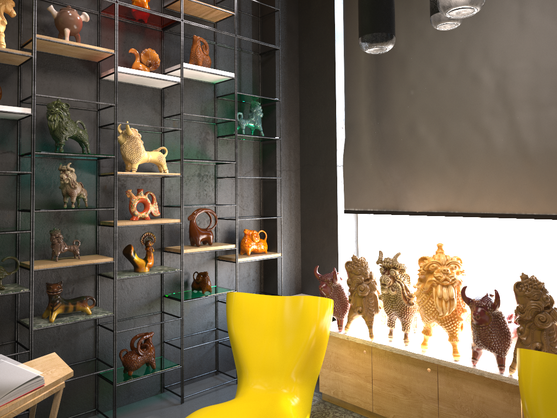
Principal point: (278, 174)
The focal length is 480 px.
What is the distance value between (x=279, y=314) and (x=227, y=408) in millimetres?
583

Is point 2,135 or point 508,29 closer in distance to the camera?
point 2,135

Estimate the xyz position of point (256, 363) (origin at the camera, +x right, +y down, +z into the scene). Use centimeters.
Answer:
(-12, 107, 271)

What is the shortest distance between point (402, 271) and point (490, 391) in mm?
774

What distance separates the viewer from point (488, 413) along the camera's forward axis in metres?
2.55

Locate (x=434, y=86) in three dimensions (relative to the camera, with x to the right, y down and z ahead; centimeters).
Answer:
(113, -63, 347)

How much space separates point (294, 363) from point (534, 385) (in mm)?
1273

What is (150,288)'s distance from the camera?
355cm

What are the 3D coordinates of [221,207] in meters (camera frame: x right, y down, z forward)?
(-0.48, 0.28, 4.02)

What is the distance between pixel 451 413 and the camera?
2.70 meters

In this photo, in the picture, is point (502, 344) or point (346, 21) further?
point (346, 21)

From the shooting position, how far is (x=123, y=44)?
136 inches

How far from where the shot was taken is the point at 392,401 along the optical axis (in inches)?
117

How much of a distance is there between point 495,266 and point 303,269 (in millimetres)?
1633

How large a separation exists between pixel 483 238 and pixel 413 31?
63.4 inches

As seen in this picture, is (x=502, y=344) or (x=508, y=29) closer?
(x=502, y=344)

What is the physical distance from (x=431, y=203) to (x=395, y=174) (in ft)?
1.18

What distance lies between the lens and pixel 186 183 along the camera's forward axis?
149 inches

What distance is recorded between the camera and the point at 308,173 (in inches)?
171

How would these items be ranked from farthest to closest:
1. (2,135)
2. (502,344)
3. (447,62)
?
(447,62) > (2,135) > (502,344)

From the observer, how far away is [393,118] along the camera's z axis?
370cm

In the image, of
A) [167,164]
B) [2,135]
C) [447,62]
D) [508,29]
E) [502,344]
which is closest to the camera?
[502,344]

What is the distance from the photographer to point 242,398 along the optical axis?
2.56m
